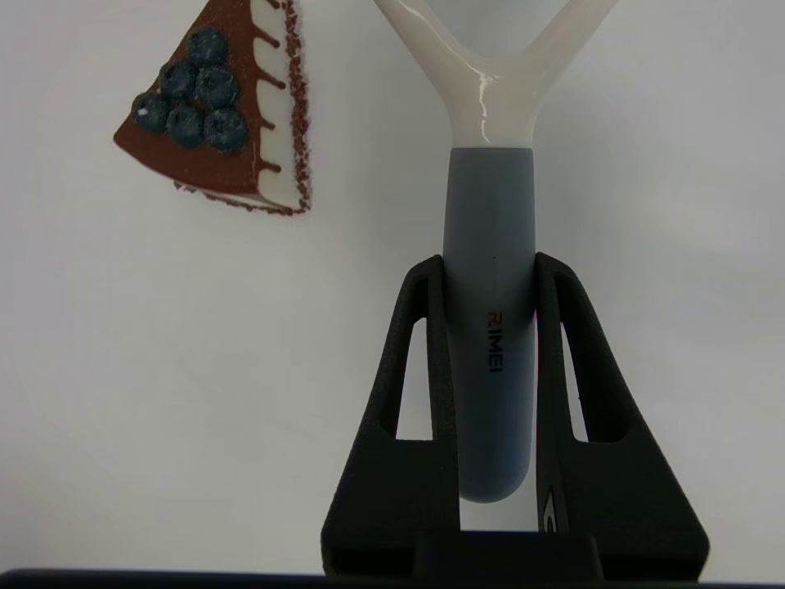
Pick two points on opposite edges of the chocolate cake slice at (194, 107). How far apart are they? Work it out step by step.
Physical size: about 6.7 cm
Endpoints: (132, 107), (307, 107)
Size in pixels = 307 - 132 = 175 px
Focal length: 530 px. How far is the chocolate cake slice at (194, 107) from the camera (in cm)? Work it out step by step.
Depth = focal length * physical size / size in pixels = 530 * 6.7 / 175 = 20.3 cm
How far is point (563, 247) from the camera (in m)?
0.208
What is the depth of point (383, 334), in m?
0.226
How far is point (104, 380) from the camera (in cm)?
26.3
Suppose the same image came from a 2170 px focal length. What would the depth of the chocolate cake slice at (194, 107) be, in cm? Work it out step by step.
Depth = focal length * physical size / size in pixels = 2170 * 6.7 / 175 = 83.1 cm
